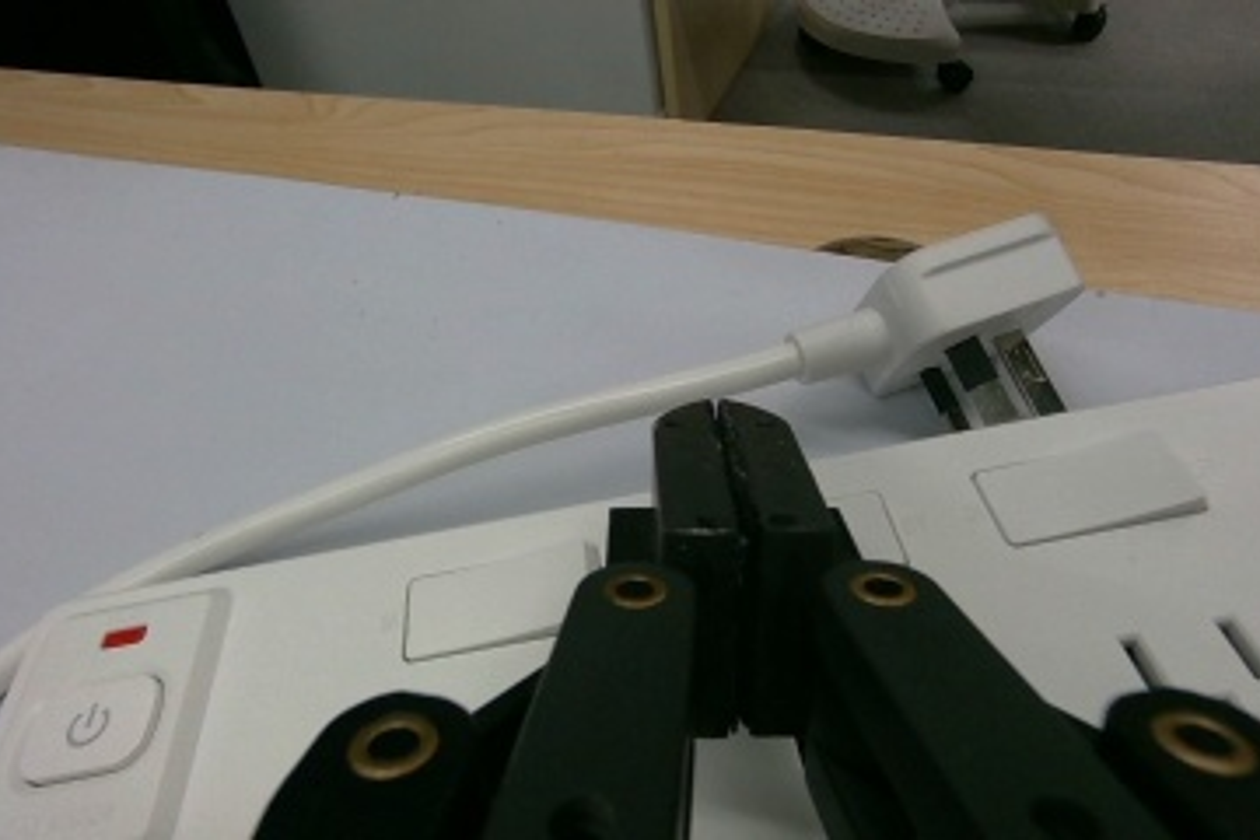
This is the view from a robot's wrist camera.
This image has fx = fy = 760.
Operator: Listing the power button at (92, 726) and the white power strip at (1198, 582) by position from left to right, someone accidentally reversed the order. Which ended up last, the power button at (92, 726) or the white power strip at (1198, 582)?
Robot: the power button
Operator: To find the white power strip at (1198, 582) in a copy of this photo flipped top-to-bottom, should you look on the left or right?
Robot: right
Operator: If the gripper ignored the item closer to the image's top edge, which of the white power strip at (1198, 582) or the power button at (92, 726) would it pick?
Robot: the power button
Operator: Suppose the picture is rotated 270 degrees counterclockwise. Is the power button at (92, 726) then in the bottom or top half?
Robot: top
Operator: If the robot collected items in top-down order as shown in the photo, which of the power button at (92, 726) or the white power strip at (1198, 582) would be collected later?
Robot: the power button
